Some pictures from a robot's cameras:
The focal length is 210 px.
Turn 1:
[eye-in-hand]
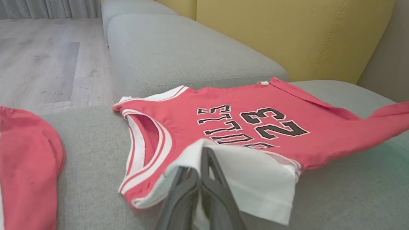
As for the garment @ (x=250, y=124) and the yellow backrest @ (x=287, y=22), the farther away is the yellow backrest.
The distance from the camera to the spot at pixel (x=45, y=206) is 6.6 inches.
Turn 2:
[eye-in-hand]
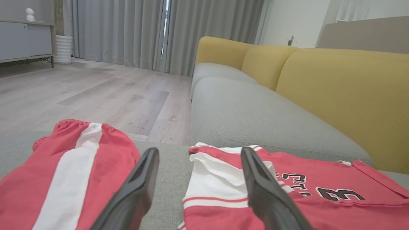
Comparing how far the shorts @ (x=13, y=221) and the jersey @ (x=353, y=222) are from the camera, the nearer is the shorts.
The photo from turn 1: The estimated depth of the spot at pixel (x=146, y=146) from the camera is 10.4 inches.
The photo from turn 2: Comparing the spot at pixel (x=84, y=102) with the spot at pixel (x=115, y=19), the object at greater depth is the spot at pixel (x=115, y=19).
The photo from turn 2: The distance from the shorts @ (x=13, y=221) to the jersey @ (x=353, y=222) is 14.6 inches.
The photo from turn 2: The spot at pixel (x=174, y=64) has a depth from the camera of 142.6 inches.
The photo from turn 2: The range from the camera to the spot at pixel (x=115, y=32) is 133.7 inches.
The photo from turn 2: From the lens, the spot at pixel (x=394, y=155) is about 25.4 inches away.
